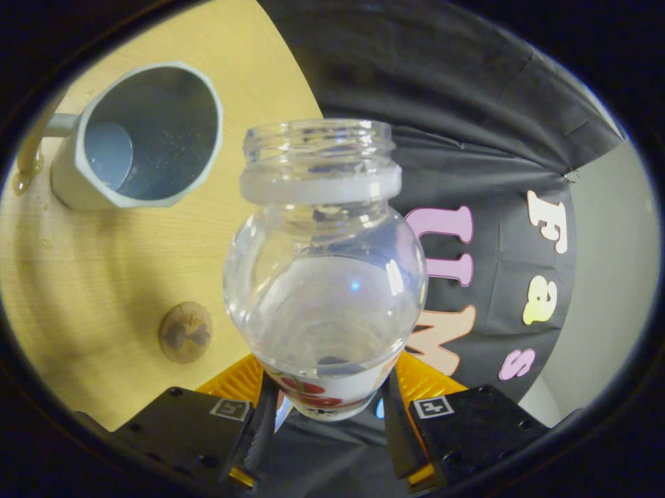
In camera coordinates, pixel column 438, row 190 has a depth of 849 millimeters.
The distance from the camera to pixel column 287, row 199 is 55 millimeters.
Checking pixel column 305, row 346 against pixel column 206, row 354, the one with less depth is pixel column 305, row 346.
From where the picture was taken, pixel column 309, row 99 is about 537 millimeters away.
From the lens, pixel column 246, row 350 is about 372 millimeters away.
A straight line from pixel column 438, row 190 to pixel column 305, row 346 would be 958 millimeters long.
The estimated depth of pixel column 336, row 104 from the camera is 812 millimeters.
